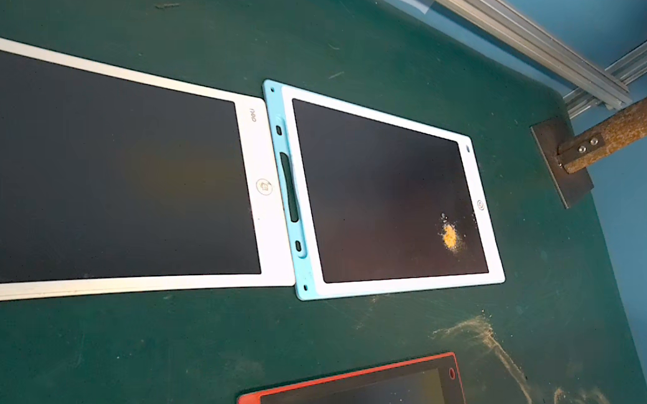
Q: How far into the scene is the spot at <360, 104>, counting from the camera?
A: 447 mm
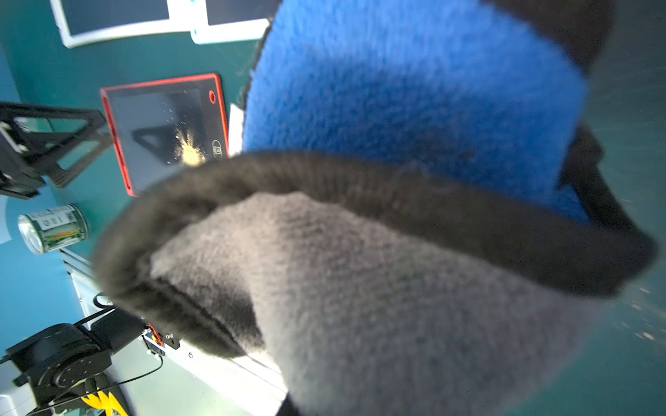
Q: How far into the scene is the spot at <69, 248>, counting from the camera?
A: 527 mm
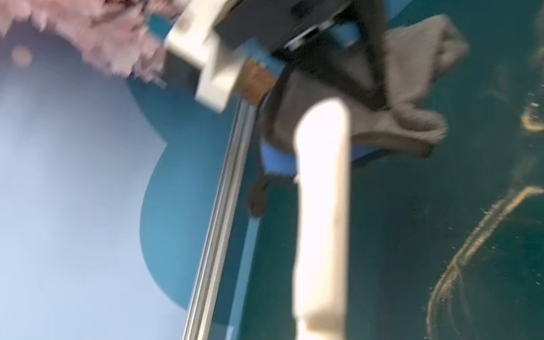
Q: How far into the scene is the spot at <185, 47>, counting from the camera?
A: 278 mm
